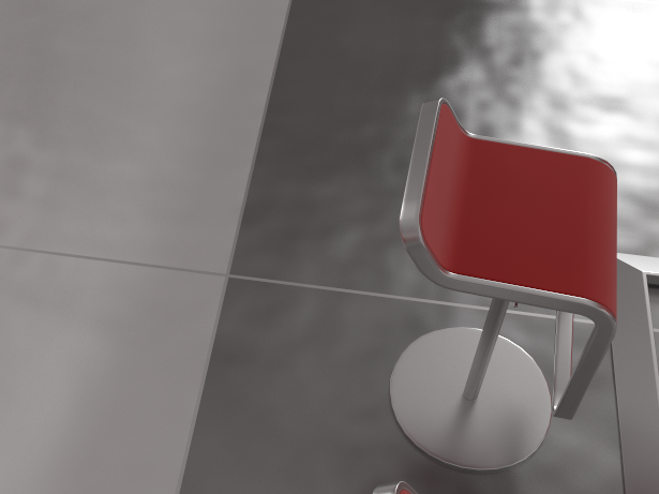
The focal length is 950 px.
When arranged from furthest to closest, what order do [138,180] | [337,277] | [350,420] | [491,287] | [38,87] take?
1. [38,87]
2. [138,180]
3. [337,277]
4. [350,420]
5. [491,287]

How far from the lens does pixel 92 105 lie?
3.13 meters

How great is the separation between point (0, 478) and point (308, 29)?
6.25ft

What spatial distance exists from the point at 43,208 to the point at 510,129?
1521mm

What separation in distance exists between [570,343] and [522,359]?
1.03ft

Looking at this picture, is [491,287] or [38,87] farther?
[38,87]

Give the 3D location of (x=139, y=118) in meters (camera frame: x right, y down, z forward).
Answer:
(-0.63, -0.43, 3.10)

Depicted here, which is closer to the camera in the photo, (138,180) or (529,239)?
(529,239)

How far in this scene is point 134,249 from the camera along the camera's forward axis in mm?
2765

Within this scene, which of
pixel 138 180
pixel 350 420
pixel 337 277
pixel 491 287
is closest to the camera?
pixel 491 287

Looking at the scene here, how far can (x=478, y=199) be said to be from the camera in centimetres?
196

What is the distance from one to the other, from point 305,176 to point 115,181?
0.60 m

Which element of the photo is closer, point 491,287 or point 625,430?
point 491,287

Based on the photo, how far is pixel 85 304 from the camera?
264 cm

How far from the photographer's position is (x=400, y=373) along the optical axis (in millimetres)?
2542

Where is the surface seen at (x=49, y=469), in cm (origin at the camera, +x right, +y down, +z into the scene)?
(-69, 55, 233)

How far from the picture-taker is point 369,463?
2392mm

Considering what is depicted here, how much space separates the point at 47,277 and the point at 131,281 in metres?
0.24

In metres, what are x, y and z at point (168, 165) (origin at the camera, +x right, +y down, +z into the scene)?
(-0.51, -0.26, 2.98)

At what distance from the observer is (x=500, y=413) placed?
97.9 inches

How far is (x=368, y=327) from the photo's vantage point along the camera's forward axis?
2.64 metres

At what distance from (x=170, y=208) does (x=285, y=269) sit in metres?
0.42

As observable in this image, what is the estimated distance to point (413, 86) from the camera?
3261 mm
